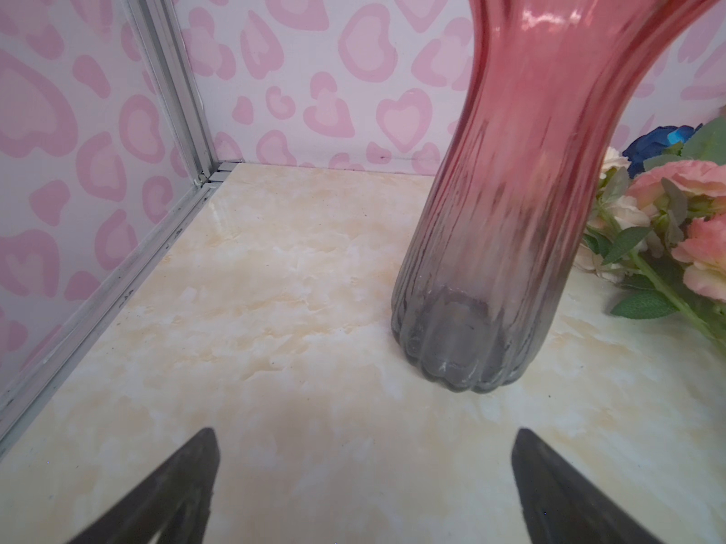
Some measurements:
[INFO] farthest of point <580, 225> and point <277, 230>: point <277, 230>
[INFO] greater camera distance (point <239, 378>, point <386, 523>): point <239, 378>
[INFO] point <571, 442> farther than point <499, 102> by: 78 millimeters
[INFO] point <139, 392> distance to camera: 204 millimeters
